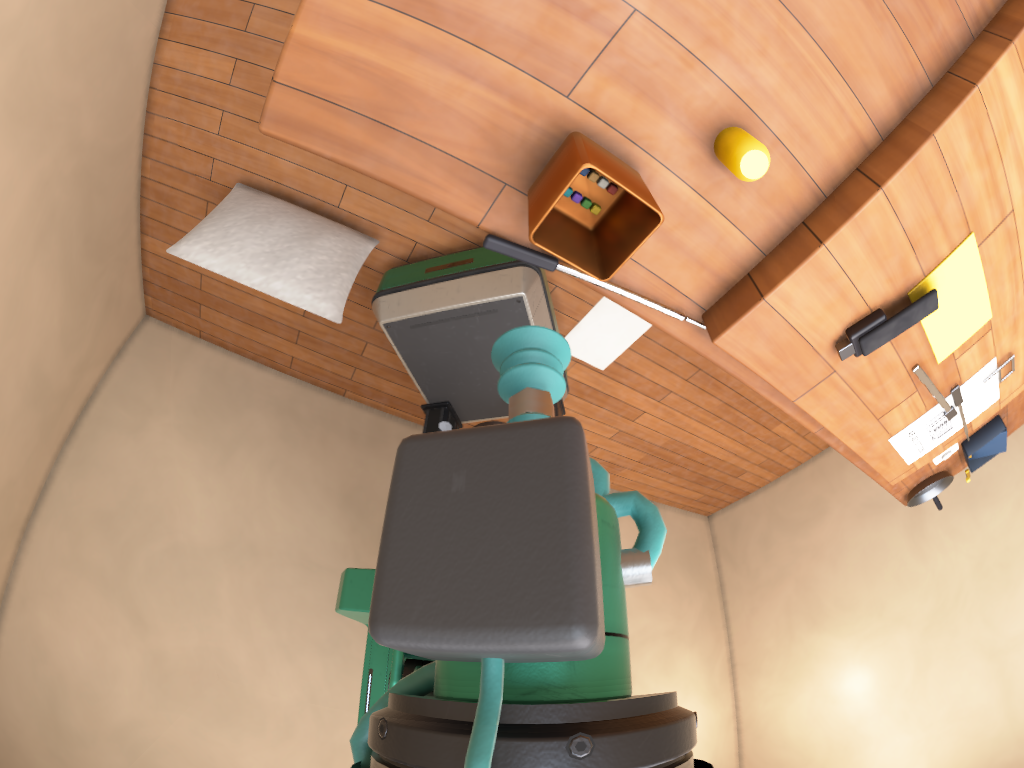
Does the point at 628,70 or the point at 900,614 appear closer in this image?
the point at 628,70

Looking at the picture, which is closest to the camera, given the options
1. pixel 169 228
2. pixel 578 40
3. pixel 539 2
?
pixel 539 2

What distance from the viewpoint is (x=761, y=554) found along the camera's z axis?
2181mm

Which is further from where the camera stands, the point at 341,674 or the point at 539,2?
the point at 341,674

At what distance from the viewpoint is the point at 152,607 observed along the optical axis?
899 millimetres

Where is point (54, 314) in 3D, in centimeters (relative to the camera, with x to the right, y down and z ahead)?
(-133.2, -20.2, 74.8)

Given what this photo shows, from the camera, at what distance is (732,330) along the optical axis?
17.12 inches

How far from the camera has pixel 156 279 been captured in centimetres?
126.1

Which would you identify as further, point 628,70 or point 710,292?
point 710,292

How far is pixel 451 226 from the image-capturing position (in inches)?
46.22

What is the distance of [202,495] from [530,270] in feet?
4.30

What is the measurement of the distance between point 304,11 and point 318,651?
5.109 ft

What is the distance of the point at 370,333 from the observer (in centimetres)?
149.1

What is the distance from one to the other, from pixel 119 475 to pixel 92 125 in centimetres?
111.2

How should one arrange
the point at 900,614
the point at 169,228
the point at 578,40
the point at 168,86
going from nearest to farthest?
the point at 578,40
the point at 168,86
the point at 169,228
the point at 900,614

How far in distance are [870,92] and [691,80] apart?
201 mm

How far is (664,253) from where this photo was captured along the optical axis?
0.42 m

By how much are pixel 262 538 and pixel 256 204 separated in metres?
1.07

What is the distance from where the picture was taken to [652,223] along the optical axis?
313 mm

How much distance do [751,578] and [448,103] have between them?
2771 mm

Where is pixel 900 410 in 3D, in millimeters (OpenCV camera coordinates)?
(674, 46, 541)

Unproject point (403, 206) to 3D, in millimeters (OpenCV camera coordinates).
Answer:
(-304, -497, 1122)

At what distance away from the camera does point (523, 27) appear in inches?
10.36
